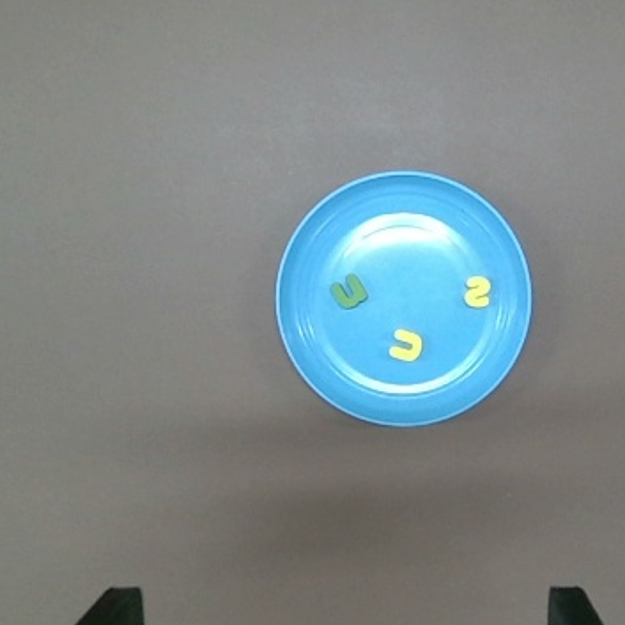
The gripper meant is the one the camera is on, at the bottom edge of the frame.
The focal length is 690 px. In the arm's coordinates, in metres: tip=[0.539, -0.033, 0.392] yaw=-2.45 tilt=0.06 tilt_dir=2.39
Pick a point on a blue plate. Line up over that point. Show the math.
Blue plate: pixel (351, 376)
Where the gripper would land: (375, 348)
Offset right in the image ≈ -0.019 m
Offset up in the image ≈ -0.022 m
Image right, in the arm's axes = (cos(yaw), sin(yaw)) = (cos(-2.45), sin(-2.45)) = (-0.770, -0.638)
Image up, in the arm's axes = (-sin(yaw), cos(yaw)) = (0.638, -0.770)
Move = offset right · image right + offset up · image up = -0.019 · (-0.770, -0.638) + (-0.022) · (0.638, -0.770) = (0.001, 0.029) m
Goal = tip + move = (0.539, -0.033) + (0.001, 0.029) = (0.540, -0.004) m
Distance to move = √(0.001² + 0.029²) = 0.029 m
Lined up before moving (within 0.02 m)? 0.029 ≥ 0.02, so no
